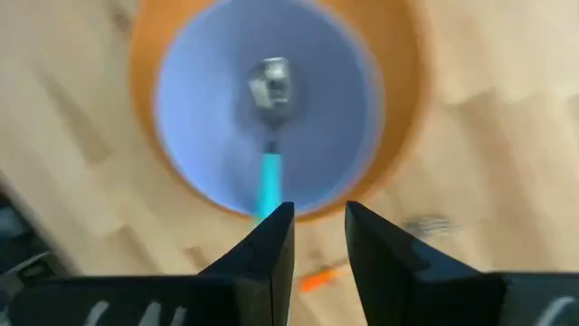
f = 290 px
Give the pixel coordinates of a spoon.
<270, 91>

